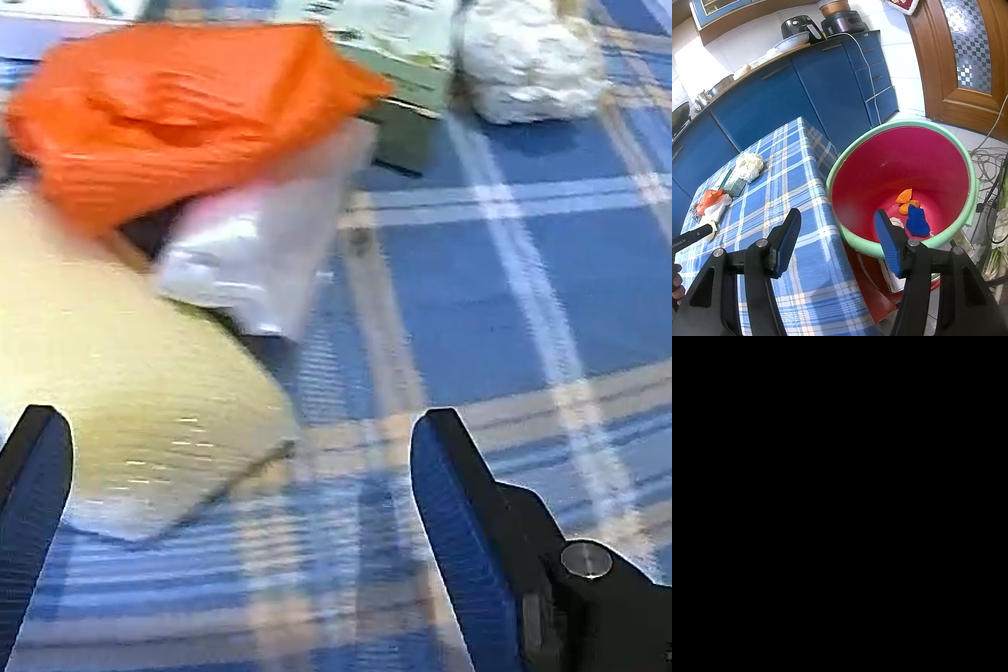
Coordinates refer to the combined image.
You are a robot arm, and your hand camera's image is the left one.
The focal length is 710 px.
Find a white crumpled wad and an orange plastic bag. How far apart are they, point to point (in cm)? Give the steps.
White crumpled wad: at (533, 33), depth: about 19.2 cm
Orange plastic bag: at (185, 114), depth: about 14.0 cm
Offset in the image plane: about 10.3 cm
Depth offset = 19.2 - 14.0 = 5.2 cm
Distance = sqrt(offset in the image plane^2 + depth offset^2) = sqrt(10.3^2 + 5.2^2) = 11.5 cm
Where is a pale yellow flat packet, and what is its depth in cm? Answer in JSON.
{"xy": [81, 348], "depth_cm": 13.8}
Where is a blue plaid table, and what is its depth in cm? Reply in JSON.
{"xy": [493, 279], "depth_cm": 18.5}
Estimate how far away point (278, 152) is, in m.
0.142
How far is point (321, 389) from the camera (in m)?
0.160
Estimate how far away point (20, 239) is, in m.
0.148
